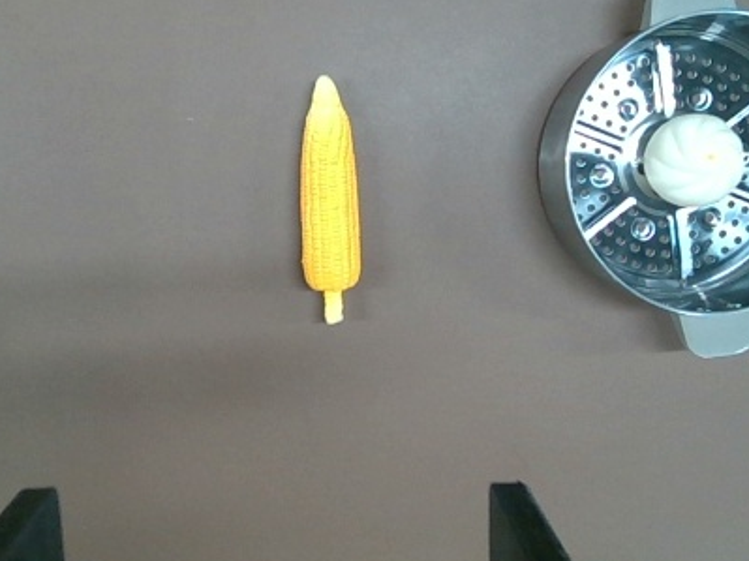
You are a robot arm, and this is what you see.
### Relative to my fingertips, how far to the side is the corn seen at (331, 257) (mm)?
Right by 19 mm

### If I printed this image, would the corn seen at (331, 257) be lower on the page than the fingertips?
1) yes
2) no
2

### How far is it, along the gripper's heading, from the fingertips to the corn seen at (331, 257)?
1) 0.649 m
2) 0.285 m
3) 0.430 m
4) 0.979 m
3

